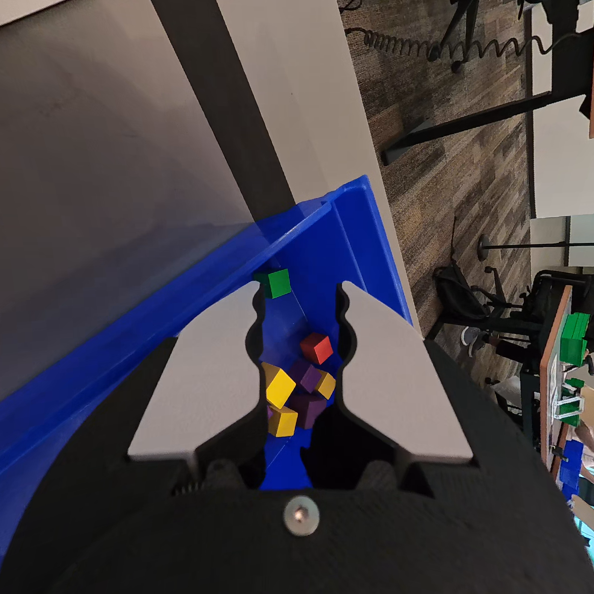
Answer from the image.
distance from the surface at (211, 79) to the surface at (281, 134), in cm? Leave out the unit.
6.4
I want to know how far the surface at (103, 276) is from the surface at (356, 5). In cm, please. Leave out the unit.
176.4
Guess how far the surface at (211, 79) is from the lens. In cm, please. Leave out the unit.
21.2
How far are the surface at (270, 9) and the surface at (453, 152) from each other, in cm? Leave out the unit.
240.2
Tell me: the surface at (270, 9) or the surface at (356, 5), which is nearer the camera?
surface at (270, 9)
I'd like the distance from the camera to the surface at (342, 402). In cm, please. Leave out the unit.
7.3
Find the depth of the surface at (281, 134). In cm, please. Leave out the unit.
25.5
